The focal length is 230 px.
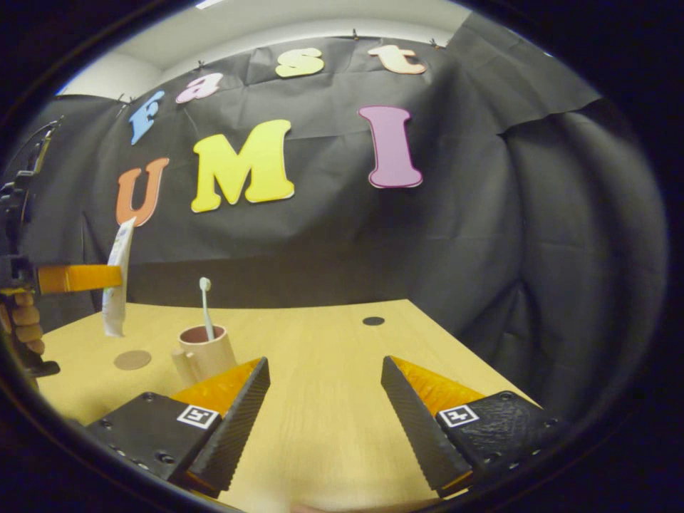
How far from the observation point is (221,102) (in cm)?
59.3

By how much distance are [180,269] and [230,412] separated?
28.43 inches

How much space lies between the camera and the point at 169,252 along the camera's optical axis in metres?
0.60

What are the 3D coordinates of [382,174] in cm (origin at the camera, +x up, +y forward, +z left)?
(26.0, 59.3, -11.5)

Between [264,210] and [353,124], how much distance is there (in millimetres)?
404

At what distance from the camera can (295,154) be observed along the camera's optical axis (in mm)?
608

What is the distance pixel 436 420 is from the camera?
0.06m

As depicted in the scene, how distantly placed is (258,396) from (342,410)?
0.630ft

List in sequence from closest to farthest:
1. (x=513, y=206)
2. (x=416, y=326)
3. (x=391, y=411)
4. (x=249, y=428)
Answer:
(x=249, y=428) → (x=391, y=411) → (x=416, y=326) → (x=513, y=206)

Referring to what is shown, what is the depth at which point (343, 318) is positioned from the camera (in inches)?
22.66

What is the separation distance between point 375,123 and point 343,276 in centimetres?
53.6

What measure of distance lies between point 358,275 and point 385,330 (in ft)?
0.74

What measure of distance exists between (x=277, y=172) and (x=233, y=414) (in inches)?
26.33

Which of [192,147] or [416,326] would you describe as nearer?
[416,326]

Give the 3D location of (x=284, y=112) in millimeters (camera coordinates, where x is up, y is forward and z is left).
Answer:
(553, 603, 181)

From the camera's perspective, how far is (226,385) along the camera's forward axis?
9.4cm

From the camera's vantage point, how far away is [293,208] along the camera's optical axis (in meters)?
0.62

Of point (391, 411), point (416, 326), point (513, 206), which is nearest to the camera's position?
point (391, 411)

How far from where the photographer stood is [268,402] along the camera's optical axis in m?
0.24

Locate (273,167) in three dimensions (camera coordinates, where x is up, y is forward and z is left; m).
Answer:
(0.302, 0.610, 0.198)

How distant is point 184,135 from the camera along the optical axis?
1.946ft

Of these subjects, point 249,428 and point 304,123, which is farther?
point 304,123
